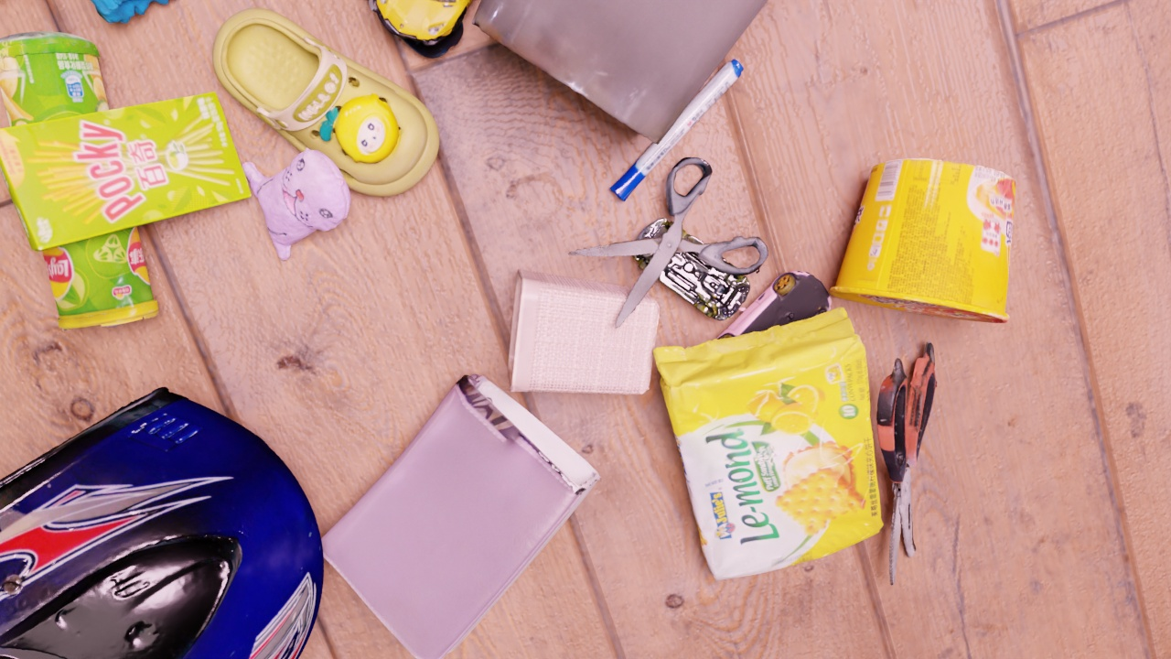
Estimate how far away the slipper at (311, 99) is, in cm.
64.4
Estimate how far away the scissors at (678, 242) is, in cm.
66.9
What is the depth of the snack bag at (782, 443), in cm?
70.4
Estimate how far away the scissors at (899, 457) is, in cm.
72.8
